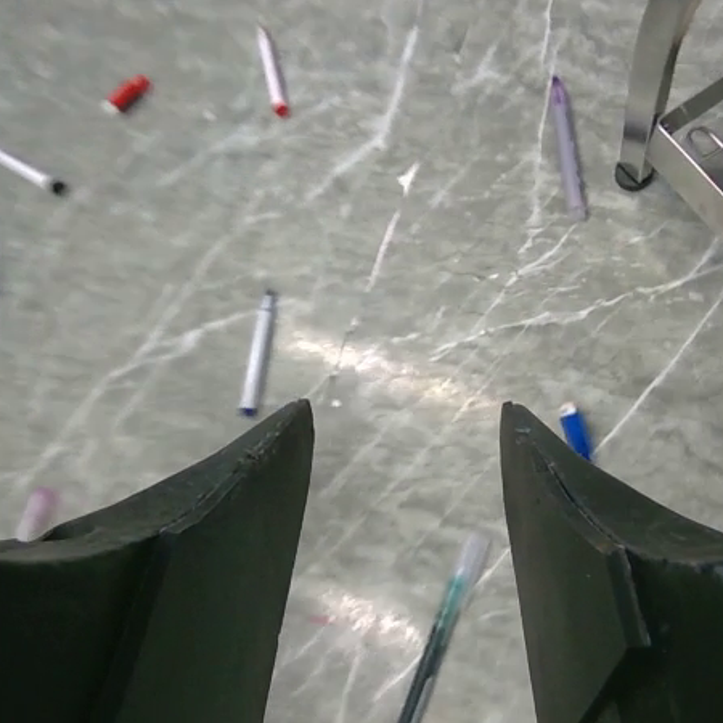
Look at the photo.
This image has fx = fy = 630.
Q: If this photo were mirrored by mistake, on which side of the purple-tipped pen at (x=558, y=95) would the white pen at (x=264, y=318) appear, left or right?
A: Right.
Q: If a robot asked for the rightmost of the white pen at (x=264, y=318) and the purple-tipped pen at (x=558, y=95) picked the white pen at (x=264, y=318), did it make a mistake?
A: Yes.
